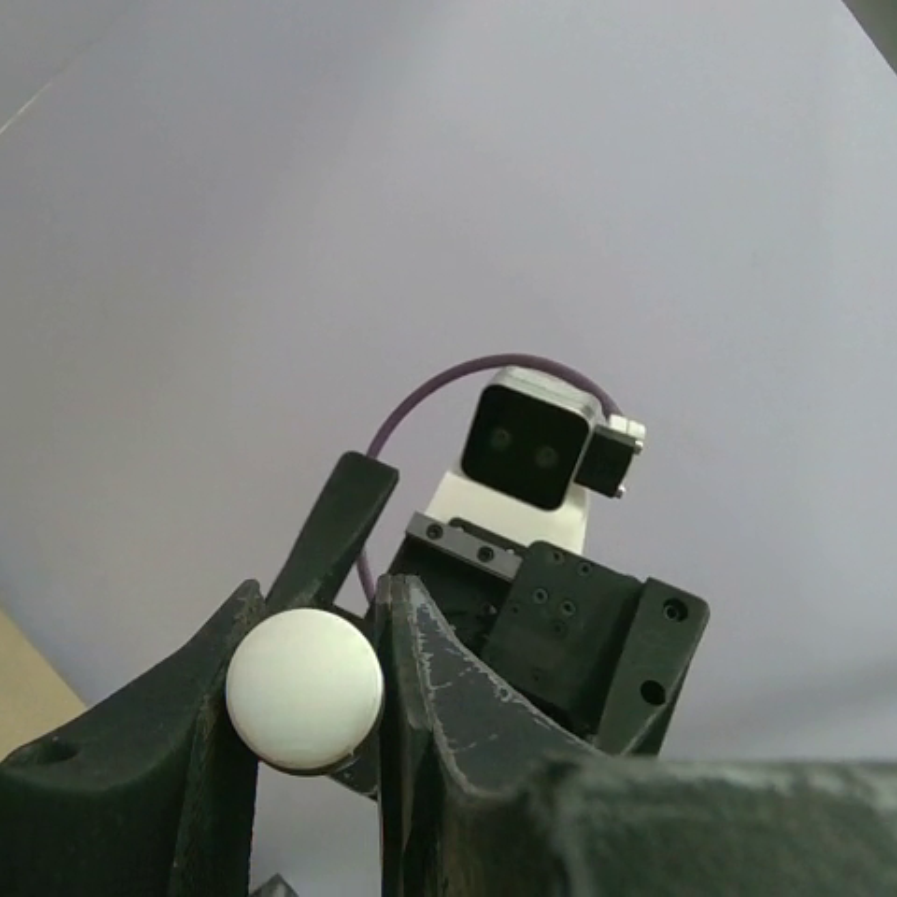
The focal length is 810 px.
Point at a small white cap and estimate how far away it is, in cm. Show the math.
Pixel: (303, 692)
Edge pixels: (248, 633), (359, 744)
Size in pixels = √((359 - 248)² + (744 - 633)²) = 157 px
Physical size ≈ 1.9 cm
Depth = focal length × physical size / size in pixels = 810 × 1.9 / 157 = 9.8 cm
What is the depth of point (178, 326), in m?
0.760
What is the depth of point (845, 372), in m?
0.713
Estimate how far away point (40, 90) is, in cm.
74.1
